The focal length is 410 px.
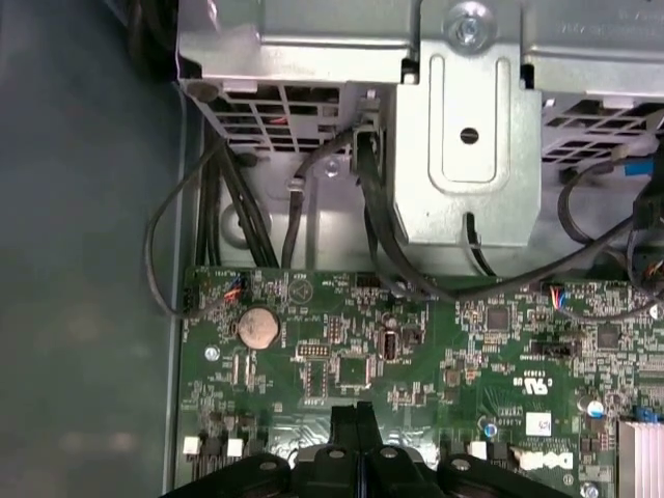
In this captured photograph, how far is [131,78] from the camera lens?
0.152m

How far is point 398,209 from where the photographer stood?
13.2 centimetres

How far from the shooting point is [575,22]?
0.444ft

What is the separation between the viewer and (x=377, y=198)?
0.470 feet

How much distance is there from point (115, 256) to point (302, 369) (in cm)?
10.6

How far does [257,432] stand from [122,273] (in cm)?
10.7

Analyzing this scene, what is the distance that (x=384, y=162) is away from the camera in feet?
0.483

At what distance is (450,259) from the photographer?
0.227 m

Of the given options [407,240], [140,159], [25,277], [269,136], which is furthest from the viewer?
[269,136]

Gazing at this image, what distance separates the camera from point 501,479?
0.094 m

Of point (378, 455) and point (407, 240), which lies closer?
point (378, 455)

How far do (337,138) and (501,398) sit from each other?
0.506ft

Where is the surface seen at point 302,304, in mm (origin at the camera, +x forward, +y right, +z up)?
(212, -14, -26)

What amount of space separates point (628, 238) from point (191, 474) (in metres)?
0.252

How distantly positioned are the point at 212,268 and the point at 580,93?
0.574 feet

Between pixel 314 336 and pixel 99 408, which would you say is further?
pixel 314 336

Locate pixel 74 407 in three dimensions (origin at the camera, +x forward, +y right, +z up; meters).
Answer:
(0.125, -0.078, -0.047)

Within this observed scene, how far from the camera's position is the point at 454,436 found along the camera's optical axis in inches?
8.20

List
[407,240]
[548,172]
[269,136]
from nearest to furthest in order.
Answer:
1. [407,240]
2. [269,136]
3. [548,172]

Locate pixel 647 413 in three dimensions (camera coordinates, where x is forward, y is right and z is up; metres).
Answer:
(0.203, 0.158, -0.080)

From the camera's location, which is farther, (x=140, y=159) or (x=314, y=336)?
(x=314, y=336)

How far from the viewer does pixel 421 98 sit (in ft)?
0.439

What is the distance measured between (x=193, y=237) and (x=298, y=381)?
3.74 inches
